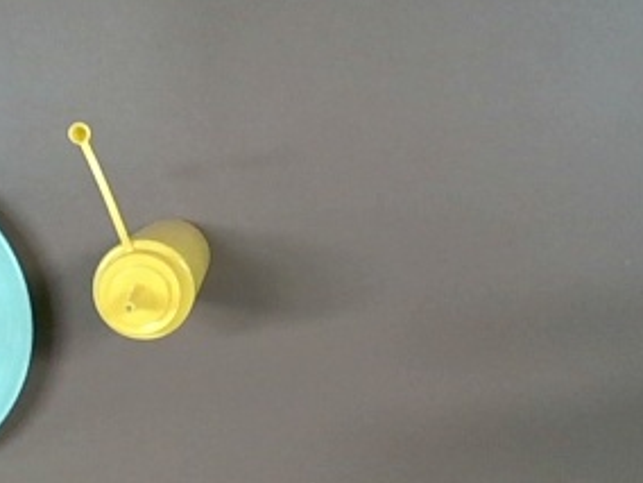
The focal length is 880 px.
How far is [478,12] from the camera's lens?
1.780 ft

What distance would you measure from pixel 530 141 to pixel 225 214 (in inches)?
7.58

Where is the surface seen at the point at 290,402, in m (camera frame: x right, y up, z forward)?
(-0.020, -0.103, 0.557)

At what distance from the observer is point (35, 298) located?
0.54m

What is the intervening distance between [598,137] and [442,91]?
0.10 m

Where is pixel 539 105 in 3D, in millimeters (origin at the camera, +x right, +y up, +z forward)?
(132, 82, 550)

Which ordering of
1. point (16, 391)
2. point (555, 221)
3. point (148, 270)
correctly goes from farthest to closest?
point (555, 221)
point (16, 391)
point (148, 270)

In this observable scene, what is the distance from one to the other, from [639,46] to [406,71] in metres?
0.14

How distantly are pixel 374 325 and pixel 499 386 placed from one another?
90mm

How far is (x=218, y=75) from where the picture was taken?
535 mm

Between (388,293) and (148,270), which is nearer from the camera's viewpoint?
(148,270)

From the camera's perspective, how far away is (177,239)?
0.47 metres

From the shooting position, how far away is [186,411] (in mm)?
554

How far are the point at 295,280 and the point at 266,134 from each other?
3.60 inches

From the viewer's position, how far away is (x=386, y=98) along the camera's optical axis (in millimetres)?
543

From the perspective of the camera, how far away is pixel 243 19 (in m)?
0.53

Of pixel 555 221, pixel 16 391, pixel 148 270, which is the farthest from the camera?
pixel 555 221

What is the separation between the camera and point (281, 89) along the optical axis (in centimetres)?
53.8

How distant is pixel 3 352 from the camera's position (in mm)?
531

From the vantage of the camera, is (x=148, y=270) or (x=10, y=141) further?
(x=10, y=141)

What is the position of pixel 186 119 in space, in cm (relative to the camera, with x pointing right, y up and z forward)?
(-8.3, 7.4, 53.6)

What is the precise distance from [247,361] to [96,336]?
9.8cm

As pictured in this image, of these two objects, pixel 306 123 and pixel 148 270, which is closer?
pixel 148 270
